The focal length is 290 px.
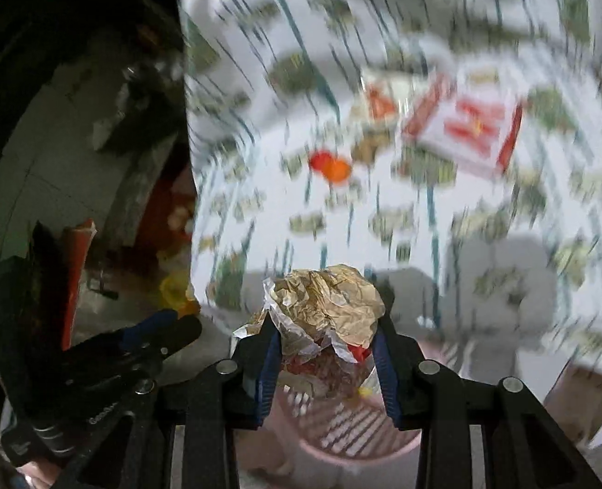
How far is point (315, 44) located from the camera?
241mm

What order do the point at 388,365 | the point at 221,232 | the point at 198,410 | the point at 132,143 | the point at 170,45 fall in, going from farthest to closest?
the point at 132,143 > the point at 170,45 > the point at 221,232 > the point at 388,365 > the point at 198,410

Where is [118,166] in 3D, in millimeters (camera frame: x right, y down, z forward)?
(-585, -240, 740)

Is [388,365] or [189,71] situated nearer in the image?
[388,365]

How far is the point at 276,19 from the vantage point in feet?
0.728

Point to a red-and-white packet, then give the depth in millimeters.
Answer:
[467,132], 227 millimeters

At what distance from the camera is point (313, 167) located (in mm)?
320

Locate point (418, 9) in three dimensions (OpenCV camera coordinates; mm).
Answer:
(130, -279, 227)

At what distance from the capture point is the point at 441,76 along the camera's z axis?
247 millimetres

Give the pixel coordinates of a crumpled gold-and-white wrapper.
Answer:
[328,303]

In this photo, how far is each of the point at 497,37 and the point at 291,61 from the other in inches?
9.86

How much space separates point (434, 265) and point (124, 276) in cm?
55.6

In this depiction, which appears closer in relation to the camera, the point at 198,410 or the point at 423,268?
the point at 198,410

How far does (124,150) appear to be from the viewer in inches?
25.74

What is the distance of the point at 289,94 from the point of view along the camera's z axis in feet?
1.051

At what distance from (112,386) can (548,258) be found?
0.300 metres

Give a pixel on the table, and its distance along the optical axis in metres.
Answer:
(560, 206), 0.161 metres

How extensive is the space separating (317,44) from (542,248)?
0.935 ft

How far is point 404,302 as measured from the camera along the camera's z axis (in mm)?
213

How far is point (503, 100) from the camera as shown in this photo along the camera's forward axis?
21.7 cm
